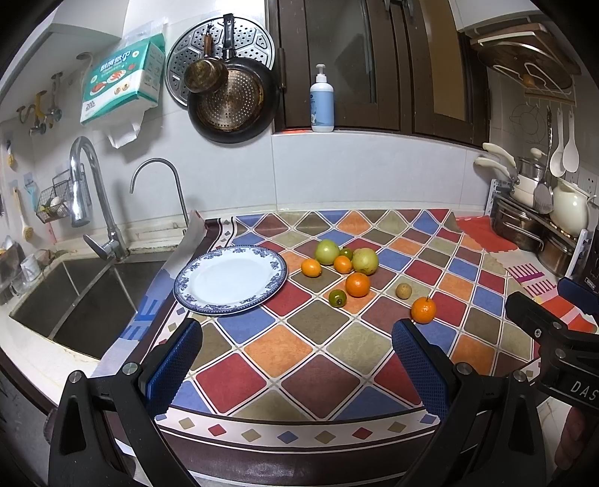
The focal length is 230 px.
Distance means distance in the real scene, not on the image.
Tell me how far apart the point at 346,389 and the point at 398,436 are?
8.5 centimetres

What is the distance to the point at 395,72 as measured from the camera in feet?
1.52

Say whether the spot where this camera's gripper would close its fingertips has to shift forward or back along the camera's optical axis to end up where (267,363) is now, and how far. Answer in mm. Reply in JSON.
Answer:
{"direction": "forward", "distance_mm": 133}

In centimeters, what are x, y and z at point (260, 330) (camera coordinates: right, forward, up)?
(-5.1, 31.4, -10.8)

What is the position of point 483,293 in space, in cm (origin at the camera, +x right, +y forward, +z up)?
(36.3, 33.2, -7.4)

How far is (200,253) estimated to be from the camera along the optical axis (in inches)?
20.35

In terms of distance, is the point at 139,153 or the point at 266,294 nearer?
the point at 266,294

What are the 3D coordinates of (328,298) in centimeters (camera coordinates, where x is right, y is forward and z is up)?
(5.2, 36.8, -7.0)

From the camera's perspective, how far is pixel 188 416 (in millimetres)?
191

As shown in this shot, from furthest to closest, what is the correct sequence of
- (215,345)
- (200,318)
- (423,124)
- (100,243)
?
1. (100,243)
2. (423,124)
3. (200,318)
4. (215,345)

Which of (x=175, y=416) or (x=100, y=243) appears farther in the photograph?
(x=100, y=243)

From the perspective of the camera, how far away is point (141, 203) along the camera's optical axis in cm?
57.9

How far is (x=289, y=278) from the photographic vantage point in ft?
1.37

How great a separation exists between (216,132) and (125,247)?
0.44 metres

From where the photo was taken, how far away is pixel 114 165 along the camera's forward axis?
0.50m

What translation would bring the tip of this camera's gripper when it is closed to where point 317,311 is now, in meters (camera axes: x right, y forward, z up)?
(0.032, 0.211, -0.052)

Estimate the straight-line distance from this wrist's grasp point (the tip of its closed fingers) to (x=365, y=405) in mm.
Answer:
167

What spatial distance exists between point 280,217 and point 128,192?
0.49 metres

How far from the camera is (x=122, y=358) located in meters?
0.25

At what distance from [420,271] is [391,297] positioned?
109mm

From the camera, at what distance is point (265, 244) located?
53.8 cm

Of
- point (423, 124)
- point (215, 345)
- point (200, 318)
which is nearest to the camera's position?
point (215, 345)

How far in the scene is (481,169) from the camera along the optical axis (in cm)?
53.9

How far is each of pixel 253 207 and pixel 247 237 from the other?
0.09 meters

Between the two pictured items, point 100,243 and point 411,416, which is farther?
point 100,243

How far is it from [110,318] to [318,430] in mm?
446

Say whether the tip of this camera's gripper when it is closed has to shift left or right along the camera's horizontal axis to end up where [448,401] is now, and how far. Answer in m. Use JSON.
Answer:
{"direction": "right", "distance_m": 0.050}
